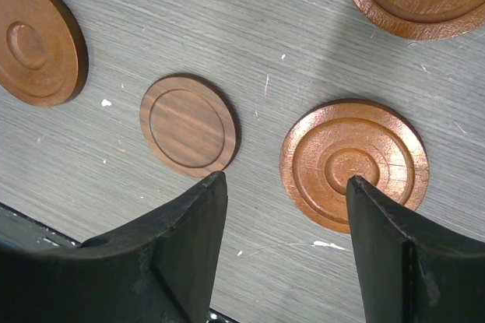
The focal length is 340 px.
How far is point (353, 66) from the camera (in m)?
0.230
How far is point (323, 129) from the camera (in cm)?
24.4
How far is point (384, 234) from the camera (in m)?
0.090
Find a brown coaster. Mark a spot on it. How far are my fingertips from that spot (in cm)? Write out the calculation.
Where the fingertips would meet: at (285, 181), depth ≈ 14.9 cm
Brown coaster: at (353, 139), depth ≈ 24.2 cm
Ahead = object depth - fingertip depth = 24.2 - 14.9 = 9.3 cm
Right of the fingertips ≈ 4.6 cm
Down from the fingertips ≈ -1.8 cm
Distance = √(ahead² + right² + down²) = √(9.3² + 4.6² + (-1.8)²) = 10.5 cm
